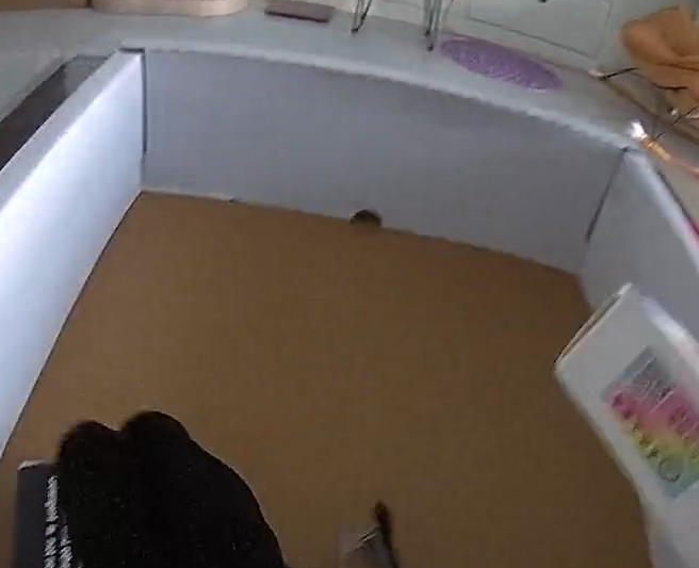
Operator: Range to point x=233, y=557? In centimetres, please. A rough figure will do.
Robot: Roughly 10 centimetres
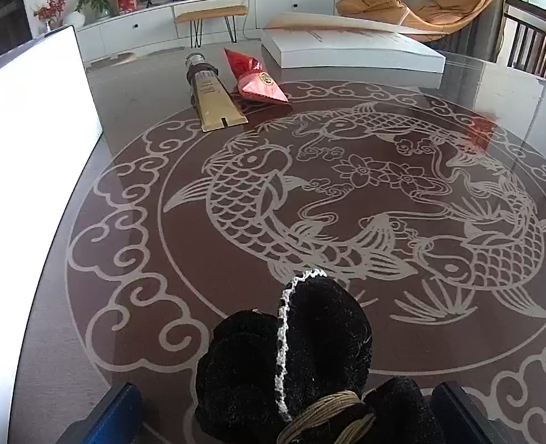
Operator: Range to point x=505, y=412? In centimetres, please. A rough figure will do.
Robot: Roughly 9 centimetres
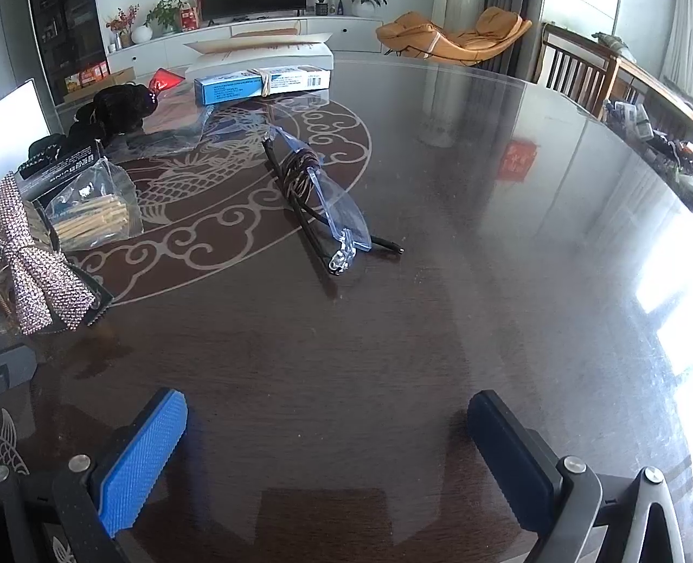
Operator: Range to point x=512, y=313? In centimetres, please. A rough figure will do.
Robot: Roughly 14 centimetres
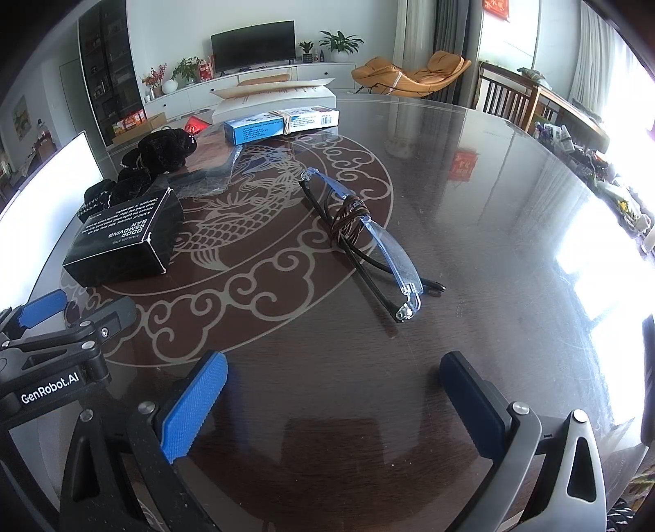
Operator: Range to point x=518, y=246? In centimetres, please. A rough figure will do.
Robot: Roughly 16 centimetres
